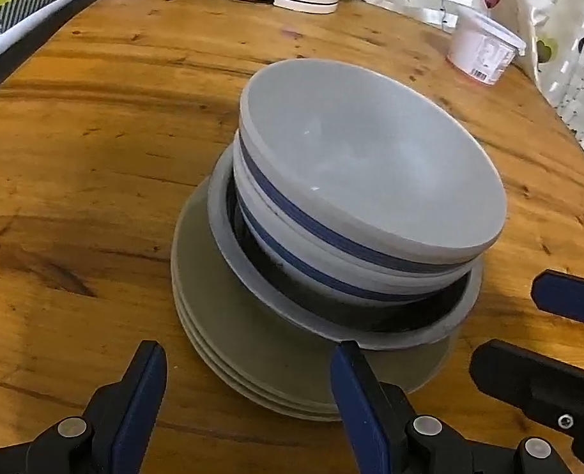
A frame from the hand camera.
The camera sees the spot at column 491, row 312 at a depth of 0.237 metres.
From where the picture was taken, the grey-rimmed dark dish seen at column 349, row 319 is about 0.137 metres away.
Between the spot at column 246, row 296 and the spot at column 117, row 462, the greater distance from the camera belongs to the spot at column 246, row 296.
The depth of the spot at column 133, row 447 is 0.075 metres.
In the depth comparison of the spot at column 420, row 252 and the spot at column 503, row 467, the closer one is the spot at column 503, row 467.
The grey-rimmed dark dish seen at column 349, row 319 and the spot at column 491, row 312 sit about 0.154 metres from each other.
